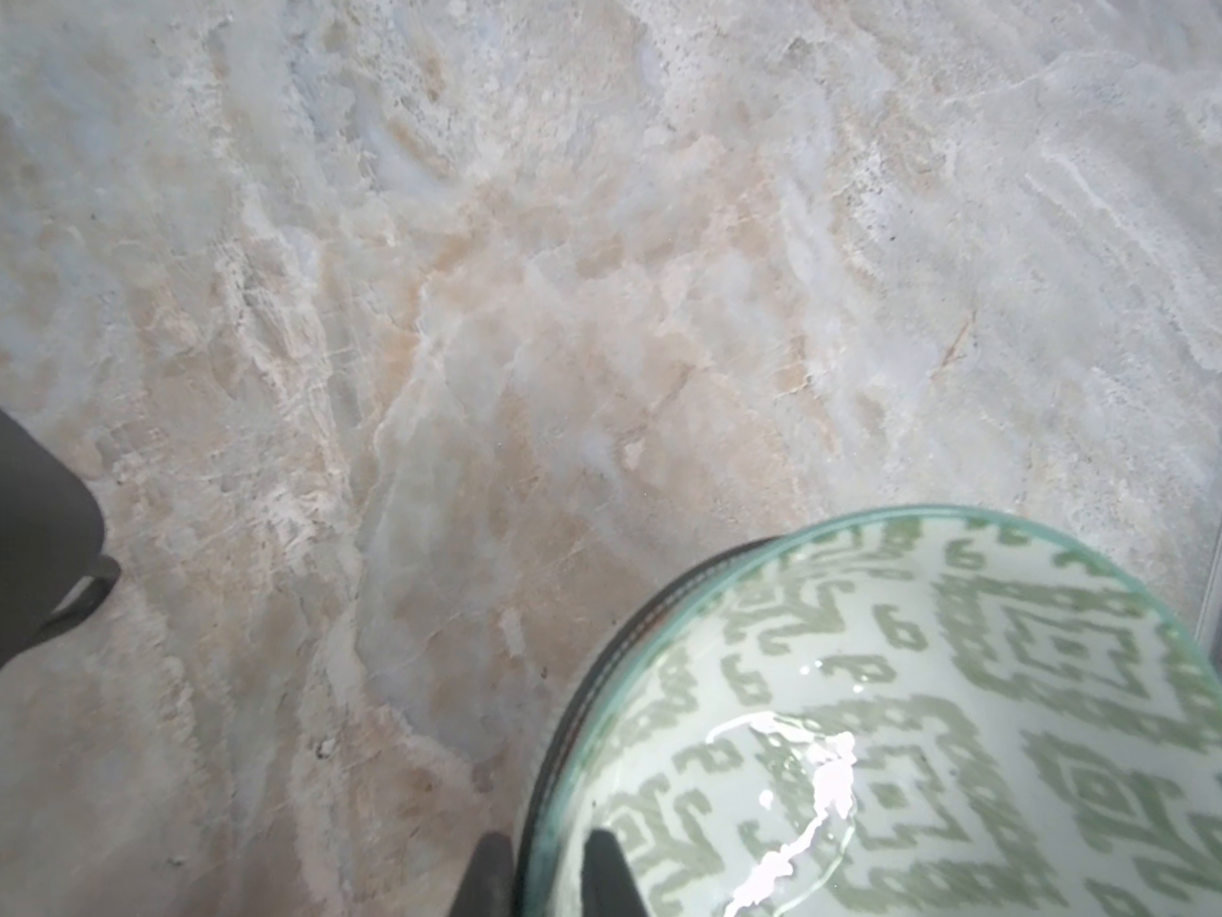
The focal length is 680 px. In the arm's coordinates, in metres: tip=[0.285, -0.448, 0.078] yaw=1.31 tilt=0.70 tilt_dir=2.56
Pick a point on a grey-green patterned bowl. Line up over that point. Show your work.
Grey-green patterned bowl: pixel (909, 763)
Where the gripper would land: (541, 869)
Error right in the image: about 0.080 m
Error up in the image: about 0.006 m
Image right, in the arm's axes = (cos(yaw), sin(yaw)) = (cos(1.31), sin(1.31)) = (0.258, 0.966)
Image up, in the arm's axes = (-sin(yaw), cos(yaw)) = (-0.966, 0.258)
Move = error right * image right + error up * image up = 0.080 * (0.258, 0.966) + 0.006 * (-0.966, 0.258) = (0.015, 0.079) m
New position = tip + move = (0.285, -0.448) + (0.015, 0.079) = (0.300, -0.369) m
Distance to move = sqrt(0.015^2 + 0.079^2) = 0.080 m
Already lined up (within 0.02 m)? 0.080 >= 0.02, so no
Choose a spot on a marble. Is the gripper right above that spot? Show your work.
Marble: pixel (513, 230)
Where the gripper would land: (541, 869)
Error right in the image: about 0.009 m, after correcting for the viewing angle (in raw pixels, the point is left of the landing spot)
Error up in the image: about 0.127 m
Image right, in the arm's axes = (cos(yaw), sin(yaw)) = (cos(1.31), sin(1.31)) = (0.258, 0.966)
Image up, in the arm's axes = (-sin(yaw), cos(yaw)) = (-0.966, 0.258)
Move = error right * image right + error up * image up = 0.009 * (0.258, 0.966) + 0.127 * (-0.966, 0.258) = (-0.120, 0.041) m
New position = tip + move = (0.285, -0.448) + (-0.120, 0.041) = (0.165, -0.407) m
Distance to move = sqrt((-0.120)^2 + 0.041^2) = 0.127 m
Lined up (within 0.02 m)? 0.127 >= 0.02, so no
